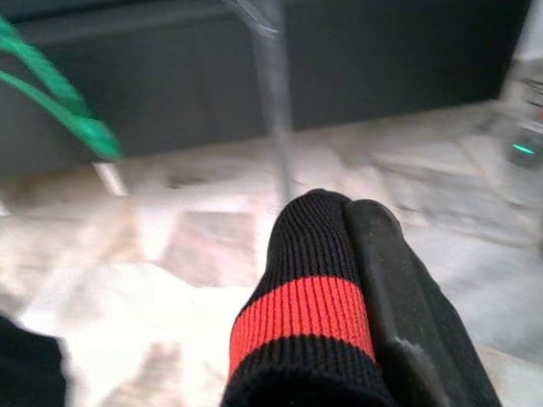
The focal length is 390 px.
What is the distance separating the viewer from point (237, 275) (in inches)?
40.55

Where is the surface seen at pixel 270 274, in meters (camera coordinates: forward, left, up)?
(0.067, 0.000, -0.012)

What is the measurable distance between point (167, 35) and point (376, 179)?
2.401ft

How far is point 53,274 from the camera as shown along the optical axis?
1.12 m

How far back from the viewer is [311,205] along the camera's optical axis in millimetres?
82

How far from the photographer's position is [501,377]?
2.630ft

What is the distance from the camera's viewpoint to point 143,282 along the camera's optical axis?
105.5 cm

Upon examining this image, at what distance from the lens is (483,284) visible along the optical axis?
3.005ft

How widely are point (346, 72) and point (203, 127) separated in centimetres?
38.3

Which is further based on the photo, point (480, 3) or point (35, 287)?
point (35, 287)

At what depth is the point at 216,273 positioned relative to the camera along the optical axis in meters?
1.04

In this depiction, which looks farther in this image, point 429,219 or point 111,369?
point 429,219

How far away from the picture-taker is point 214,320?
0.95 m

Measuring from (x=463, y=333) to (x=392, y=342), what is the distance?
14mm

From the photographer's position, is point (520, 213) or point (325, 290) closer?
point (325, 290)

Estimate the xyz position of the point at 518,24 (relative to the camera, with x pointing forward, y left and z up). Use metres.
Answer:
(0.878, -0.575, 0.417)

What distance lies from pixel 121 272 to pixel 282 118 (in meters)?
0.81

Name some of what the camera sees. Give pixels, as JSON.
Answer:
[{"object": "red band", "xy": [306, 317]}]
